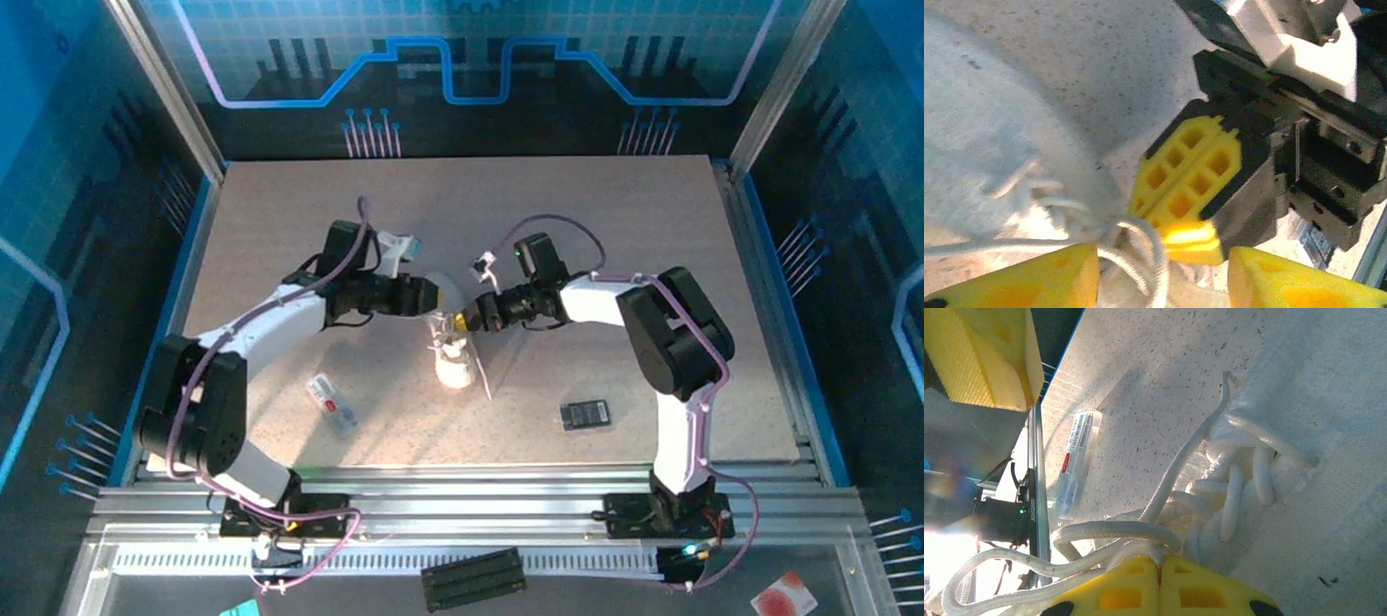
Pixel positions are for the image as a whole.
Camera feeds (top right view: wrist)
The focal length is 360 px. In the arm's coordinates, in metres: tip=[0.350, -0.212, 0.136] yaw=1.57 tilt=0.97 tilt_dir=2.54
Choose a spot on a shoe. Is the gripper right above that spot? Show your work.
Shoe: pixel (948, 133)
Going straight down, the gripper lands at: (1010, 250)
Offset right in the picture ≈ -0.040 m
Offset up in the picture ≈ 0.050 m
Picture right, in the arm's axes = (cos(yaw), sin(yaw)) = (cos(1.57), sin(1.57)) = (0.001, 1.000)
Picture up, in the arm's axes = (-sin(yaw), cos(yaw)) = (-1.000, 0.001)
Move = offset right × picture right + offset up × picture up = -0.040 × (0.001, 1.000) + 0.050 × (-1.000, 0.001) = (-0.050, -0.040) m
Goal = tip + move = (0.350, -0.212) + (-0.050, -0.040) = (0.300, -0.252) m
Distance to move = √((-0.050)² + (-0.040)²) = 0.064 m
Lined up (within 0.02 m)? 0.064 ≥ 0.02, so no
